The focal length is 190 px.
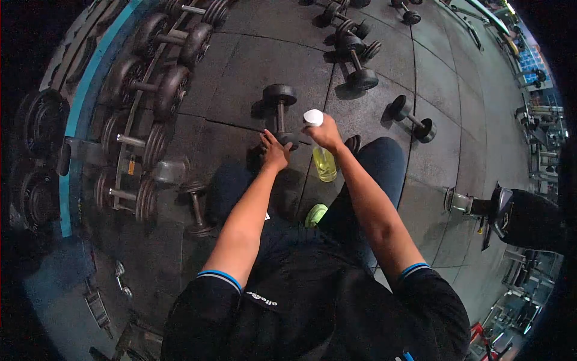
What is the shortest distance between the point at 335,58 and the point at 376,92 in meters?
0.26

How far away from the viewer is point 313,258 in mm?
385

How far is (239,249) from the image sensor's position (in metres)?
0.30

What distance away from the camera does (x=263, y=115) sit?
750 mm

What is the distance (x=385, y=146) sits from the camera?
18.84 inches

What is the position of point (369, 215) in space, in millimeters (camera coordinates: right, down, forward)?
(180, 69, 382)

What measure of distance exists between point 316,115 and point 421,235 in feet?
3.10

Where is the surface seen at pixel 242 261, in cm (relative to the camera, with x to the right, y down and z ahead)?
(-7.9, 13.2, 29.3)

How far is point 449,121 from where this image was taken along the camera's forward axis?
817 mm

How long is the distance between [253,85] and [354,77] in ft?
1.59

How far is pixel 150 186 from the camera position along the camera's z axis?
485mm

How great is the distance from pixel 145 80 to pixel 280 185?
28.06 inches

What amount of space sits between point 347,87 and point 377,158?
46.7 cm

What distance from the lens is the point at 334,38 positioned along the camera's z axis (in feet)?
2.33

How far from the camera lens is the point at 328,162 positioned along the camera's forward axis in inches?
25.16

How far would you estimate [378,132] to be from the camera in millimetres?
785

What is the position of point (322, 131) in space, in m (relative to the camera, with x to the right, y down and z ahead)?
(0.089, -0.138, 0.469)
